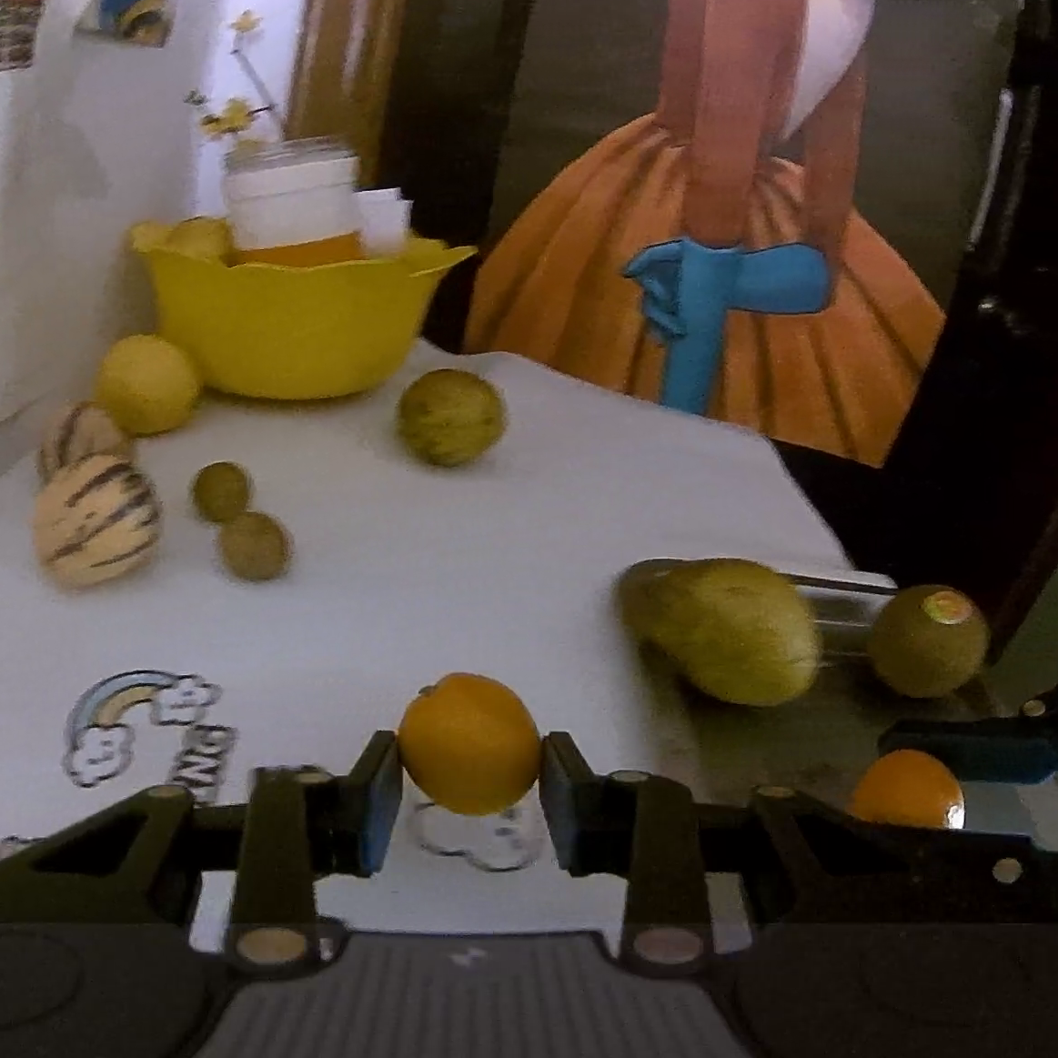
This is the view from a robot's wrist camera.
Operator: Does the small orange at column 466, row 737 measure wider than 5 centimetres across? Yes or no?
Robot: No
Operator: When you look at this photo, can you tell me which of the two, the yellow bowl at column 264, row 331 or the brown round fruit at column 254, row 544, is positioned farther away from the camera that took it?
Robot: The yellow bowl
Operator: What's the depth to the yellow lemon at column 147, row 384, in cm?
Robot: 31.8 centimetres
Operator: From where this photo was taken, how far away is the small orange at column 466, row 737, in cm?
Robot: 14.8 centimetres
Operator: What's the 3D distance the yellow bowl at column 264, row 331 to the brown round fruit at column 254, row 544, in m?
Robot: 0.153 metres
